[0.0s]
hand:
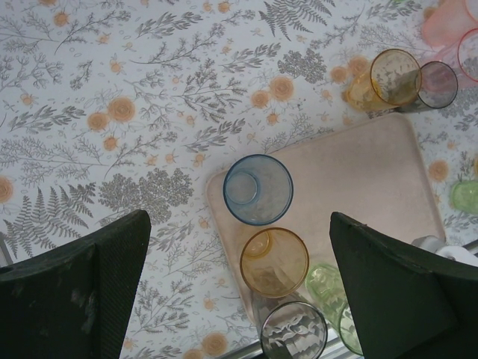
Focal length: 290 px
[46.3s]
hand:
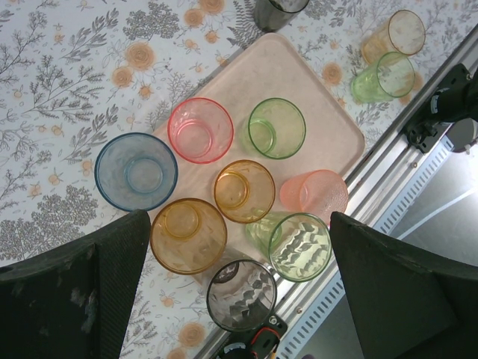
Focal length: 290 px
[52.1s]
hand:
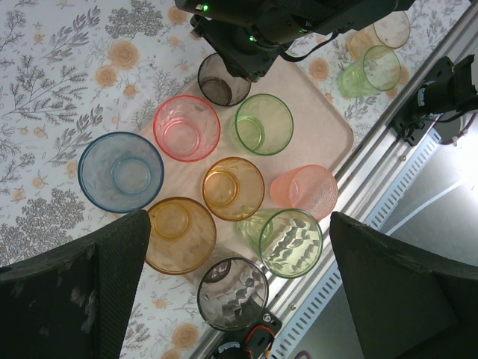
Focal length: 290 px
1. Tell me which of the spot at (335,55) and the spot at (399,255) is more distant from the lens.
spot at (335,55)
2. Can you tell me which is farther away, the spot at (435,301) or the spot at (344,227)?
spot at (344,227)
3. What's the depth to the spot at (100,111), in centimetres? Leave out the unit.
42.1
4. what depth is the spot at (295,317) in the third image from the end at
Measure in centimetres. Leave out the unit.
35.1
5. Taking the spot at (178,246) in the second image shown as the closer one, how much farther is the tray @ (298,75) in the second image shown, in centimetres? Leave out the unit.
17.2
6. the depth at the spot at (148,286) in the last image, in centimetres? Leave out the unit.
43.7
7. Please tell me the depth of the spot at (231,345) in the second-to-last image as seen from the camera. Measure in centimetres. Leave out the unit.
46.4
